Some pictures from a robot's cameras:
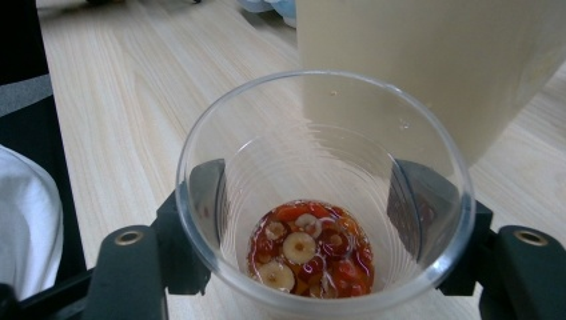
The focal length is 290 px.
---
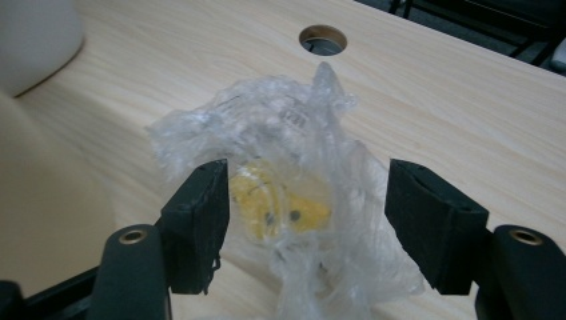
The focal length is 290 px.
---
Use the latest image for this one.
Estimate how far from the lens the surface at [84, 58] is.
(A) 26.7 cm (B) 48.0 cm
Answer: A
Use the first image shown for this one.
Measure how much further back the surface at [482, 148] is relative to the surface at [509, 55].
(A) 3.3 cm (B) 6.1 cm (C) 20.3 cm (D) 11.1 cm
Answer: B
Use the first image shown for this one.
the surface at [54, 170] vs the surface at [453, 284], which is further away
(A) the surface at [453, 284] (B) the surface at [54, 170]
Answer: B
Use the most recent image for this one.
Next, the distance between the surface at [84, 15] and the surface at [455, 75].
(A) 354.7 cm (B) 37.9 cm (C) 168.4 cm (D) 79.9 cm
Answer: B
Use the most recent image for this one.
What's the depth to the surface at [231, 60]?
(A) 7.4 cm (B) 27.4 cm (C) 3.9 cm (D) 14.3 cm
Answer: B
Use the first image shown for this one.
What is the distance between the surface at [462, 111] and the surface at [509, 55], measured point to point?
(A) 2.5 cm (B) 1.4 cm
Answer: A
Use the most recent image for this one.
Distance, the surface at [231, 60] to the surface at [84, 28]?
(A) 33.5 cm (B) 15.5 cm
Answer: B
